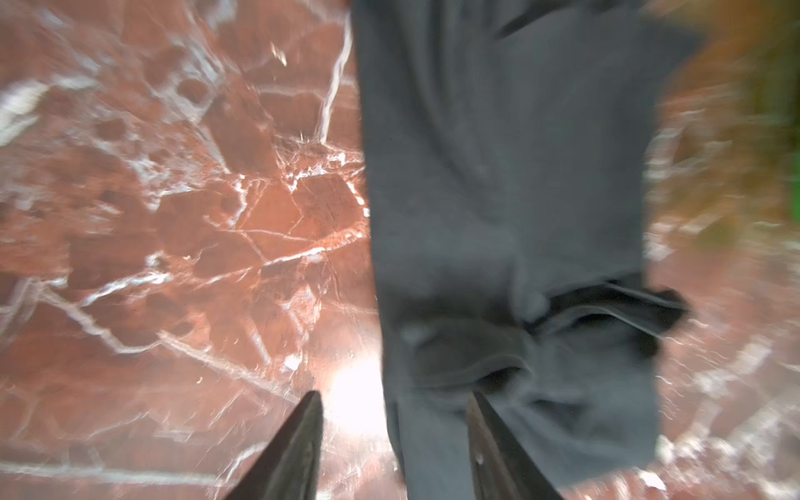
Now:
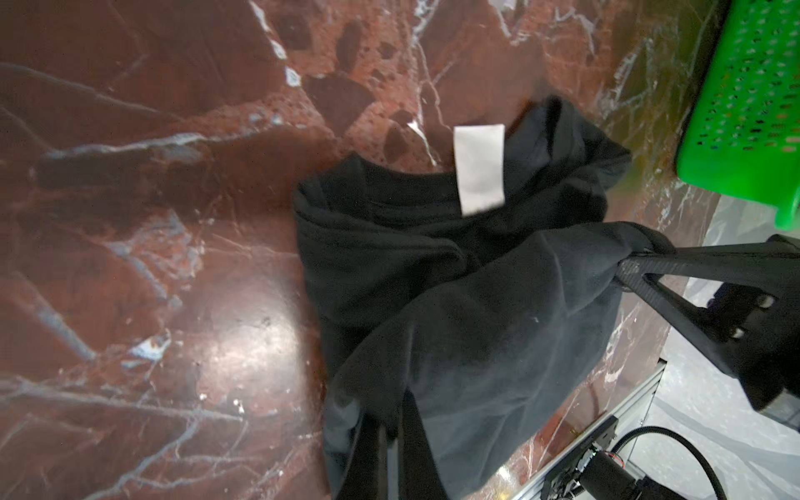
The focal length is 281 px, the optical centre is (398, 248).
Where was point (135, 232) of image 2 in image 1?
[284, 295]
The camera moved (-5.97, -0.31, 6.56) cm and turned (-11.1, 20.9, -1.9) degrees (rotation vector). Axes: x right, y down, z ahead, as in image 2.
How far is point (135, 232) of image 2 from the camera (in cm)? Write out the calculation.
Match in image 1: (284, 295)
Lens distortion: small
Corrected for the turn = (284, 295) rotated by (11.1, -20.9, 1.9) degrees = (138, 238)
Disparity in y = 238 - 232 = 6 px, too small to triangulate
Depth ≈ 10.4 cm
